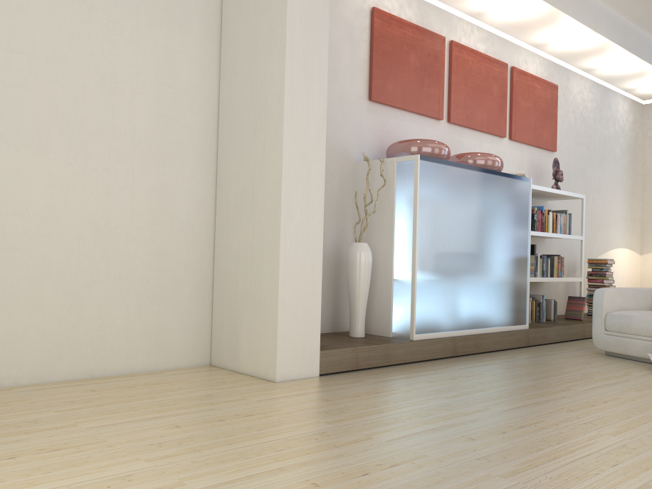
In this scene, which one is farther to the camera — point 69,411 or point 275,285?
point 275,285

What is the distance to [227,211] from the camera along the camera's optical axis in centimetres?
423

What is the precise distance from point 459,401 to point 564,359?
2086 mm

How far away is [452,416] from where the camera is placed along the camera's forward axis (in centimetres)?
310

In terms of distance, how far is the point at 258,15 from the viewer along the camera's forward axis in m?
4.06

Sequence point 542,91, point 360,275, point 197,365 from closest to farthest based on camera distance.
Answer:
point 197,365, point 360,275, point 542,91

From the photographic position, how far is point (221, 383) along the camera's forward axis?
3715mm

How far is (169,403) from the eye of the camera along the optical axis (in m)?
3.17

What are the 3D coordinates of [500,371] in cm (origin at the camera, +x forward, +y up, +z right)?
(443, -89, 122)

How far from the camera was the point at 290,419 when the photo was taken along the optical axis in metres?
2.93

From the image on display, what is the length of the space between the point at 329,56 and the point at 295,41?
1.22 metres

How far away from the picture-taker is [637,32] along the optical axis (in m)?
7.48

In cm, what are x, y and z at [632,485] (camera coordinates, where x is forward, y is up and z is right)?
(219, -83, 105)

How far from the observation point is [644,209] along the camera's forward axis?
936cm

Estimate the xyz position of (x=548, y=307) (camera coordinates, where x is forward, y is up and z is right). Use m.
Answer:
(6.78, -0.68, 2.38)

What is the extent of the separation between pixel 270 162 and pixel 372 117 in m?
1.77

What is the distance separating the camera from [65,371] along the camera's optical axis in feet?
11.9

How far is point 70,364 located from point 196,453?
163 cm

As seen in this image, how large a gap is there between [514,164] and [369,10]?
2.58 metres

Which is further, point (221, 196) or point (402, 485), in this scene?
point (221, 196)

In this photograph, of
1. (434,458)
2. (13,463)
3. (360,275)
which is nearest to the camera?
(13,463)

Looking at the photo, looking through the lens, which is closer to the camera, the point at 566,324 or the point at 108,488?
the point at 108,488

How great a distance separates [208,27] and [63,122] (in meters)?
1.25
